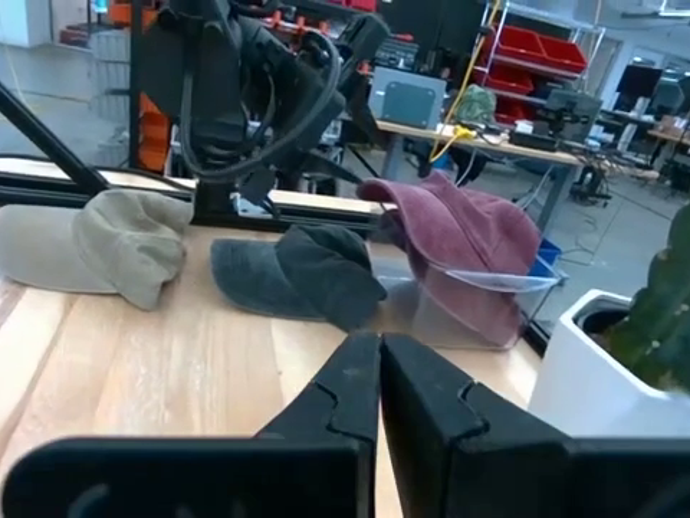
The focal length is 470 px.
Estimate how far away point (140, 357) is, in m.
0.389
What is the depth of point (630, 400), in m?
0.260
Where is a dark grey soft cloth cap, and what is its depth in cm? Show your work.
Position in the image: (299, 278)
Edge pixels: (210, 253), (381, 286)
Size in the image = √((381 - 210)² + (286 - 253)²) = 174 px
True size ≈ 18.7 cm
Depth = focal length · true size / size in the image = 470 · 18.7 / 174 = 50.5 cm
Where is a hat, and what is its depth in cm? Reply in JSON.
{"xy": [102, 249], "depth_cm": 45.3}
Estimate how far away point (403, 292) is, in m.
0.576
